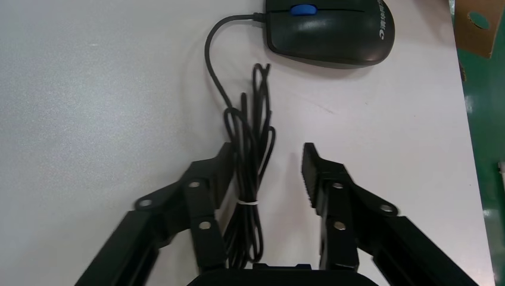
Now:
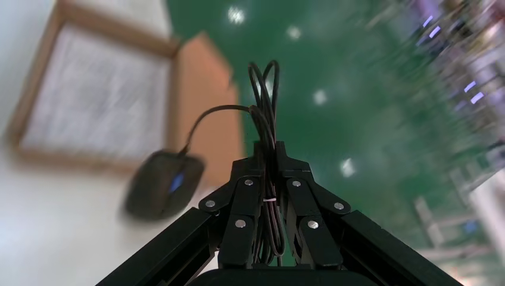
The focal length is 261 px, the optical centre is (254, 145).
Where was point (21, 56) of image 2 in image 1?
out of view
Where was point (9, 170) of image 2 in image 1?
out of view
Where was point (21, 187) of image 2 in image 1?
out of view
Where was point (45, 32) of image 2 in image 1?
out of view
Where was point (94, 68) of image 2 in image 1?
out of view
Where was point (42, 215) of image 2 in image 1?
out of view
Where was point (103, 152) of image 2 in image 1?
out of view
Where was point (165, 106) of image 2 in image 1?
out of view
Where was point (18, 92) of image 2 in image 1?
out of view
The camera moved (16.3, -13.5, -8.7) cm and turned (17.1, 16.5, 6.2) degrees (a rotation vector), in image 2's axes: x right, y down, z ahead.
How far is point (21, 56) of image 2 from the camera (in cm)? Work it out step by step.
Match in image 1: out of view, so can't triangulate
Depth by eye ≈ 33.6 cm
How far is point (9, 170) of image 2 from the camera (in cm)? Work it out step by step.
Match in image 1: out of view, so can't triangulate
Depth by eye ≈ 28.9 cm
